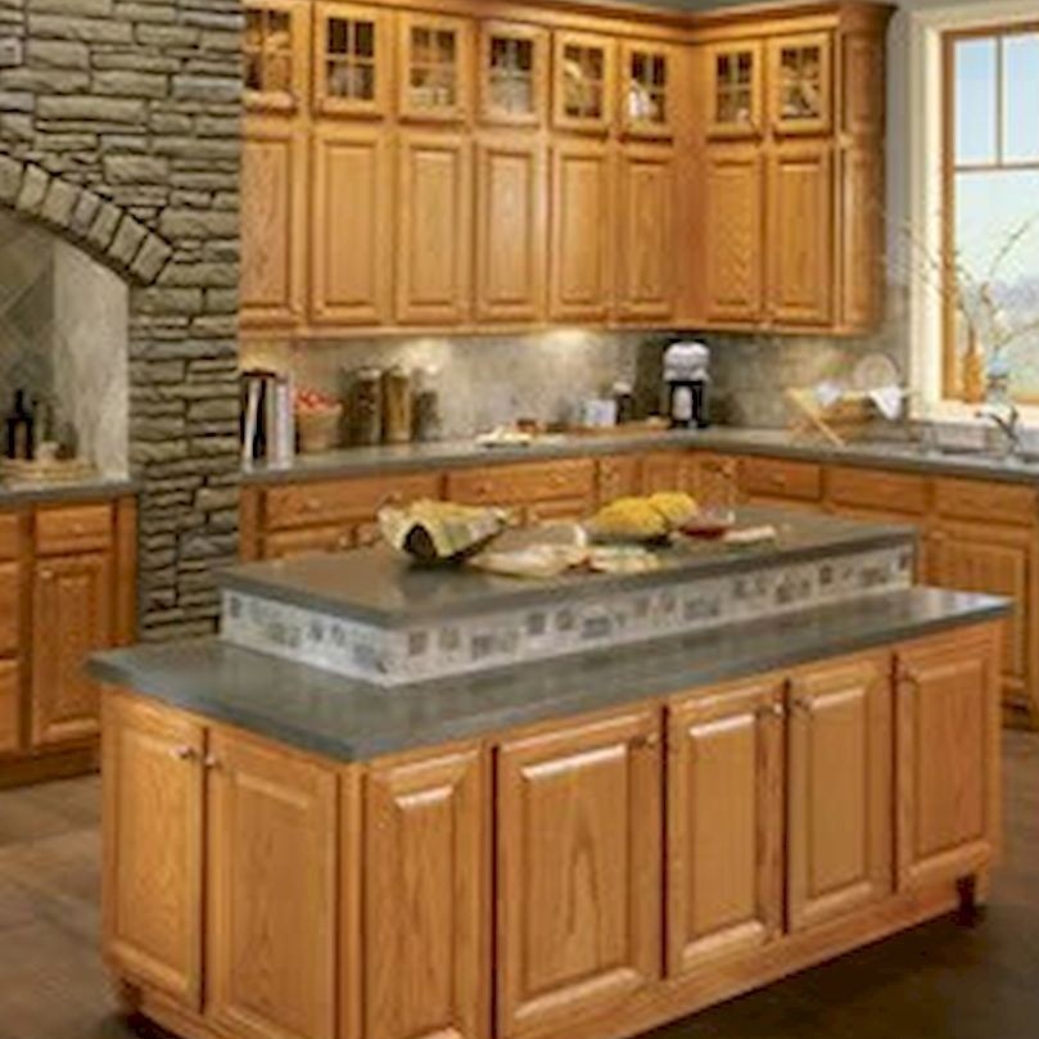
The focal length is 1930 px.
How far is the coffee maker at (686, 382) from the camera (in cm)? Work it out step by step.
Opposite edges: (687, 336), (687, 428)
True size ≈ 42.1 cm
Size in pixels = 428 - 336 = 92 px
Depth = focal length · true size / size in pixels = 1930 · 42.1 / 92 = 883.2 cm
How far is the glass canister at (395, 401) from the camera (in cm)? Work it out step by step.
Opposite edges: (396, 367), (396, 445)
True size ≈ 32.4 cm
Size in pixels = 445 - 367 = 78 px
Depth = focal length · true size / size in pixels = 1930 · 32.4 / 78 = 801.7 cm
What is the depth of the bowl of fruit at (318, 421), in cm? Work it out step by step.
Opposite edges: (314, 389), (314, 453)
True size ≈ 25.3 cm
Size in pixels = 453 - 389 = 64 px
Depth = focal length · true size / size in pixels = 1930 · 25.3 / 64 = 763.0 cm
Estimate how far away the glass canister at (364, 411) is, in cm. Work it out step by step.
Opposite edges: (364, 367), (363, 446)
True size ≈ 32.4 cm
Size in pixels = √((364 - 363)² + (446 - 367)²) = 79 px
Depth = focal length · true size / size in pixels = 1930 · 32.4 / 79 = 791.5 cm
